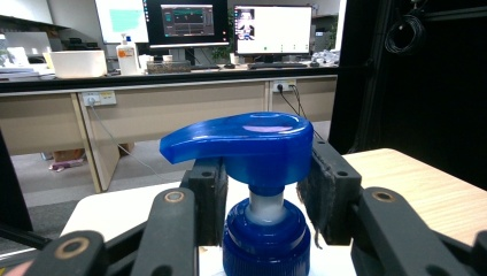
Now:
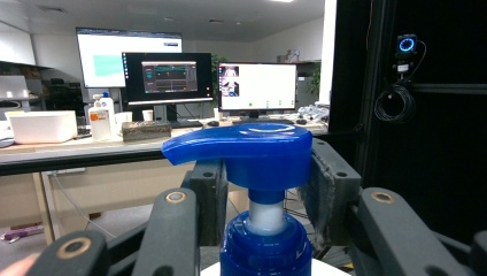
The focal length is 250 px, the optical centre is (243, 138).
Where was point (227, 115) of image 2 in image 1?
[243, 60]
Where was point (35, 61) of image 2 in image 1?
[52, 21]
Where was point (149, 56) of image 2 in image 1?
[167, 1]
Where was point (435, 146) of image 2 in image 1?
[441, 74]
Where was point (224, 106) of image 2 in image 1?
[240, 50]
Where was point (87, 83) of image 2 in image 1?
[106, 38]
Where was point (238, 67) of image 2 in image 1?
[253, 9]
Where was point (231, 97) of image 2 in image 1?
[246, 40]
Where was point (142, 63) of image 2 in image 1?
[162, 6]
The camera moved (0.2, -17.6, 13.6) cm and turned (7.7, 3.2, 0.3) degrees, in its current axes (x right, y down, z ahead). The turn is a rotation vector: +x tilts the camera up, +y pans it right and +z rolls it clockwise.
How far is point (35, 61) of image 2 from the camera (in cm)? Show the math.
In image 1: (52, 21)
Lens distortion: small
With the camera's turn undone = (52, 21) rotated by (-7.7, -3.2, -0.3) degrees = (39, 57)
Shift in x = 39 - 35 = 4 px, too small to triangulate
Depth by eye ≈ 558.2 cm
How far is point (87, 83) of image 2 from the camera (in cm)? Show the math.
In image 1: (106, 38)
Lens distortion: small
With the camera's turn undone = (106, 38) rotated by (-7.7, -3.2, -0.3) degrees = (93, 73)
Shift in y = 73 - 83 = -10 px
Pixels from centre = 73 - 138 = -65 px
Depth = (focal length × move down - pixels from centre × move ahead) / shift = (250 × (-17.6) - (-65) × 13.6) / (-10) = (-4400 - (-884)) / (-10) = -3516 / (-10) = 351.6 cm
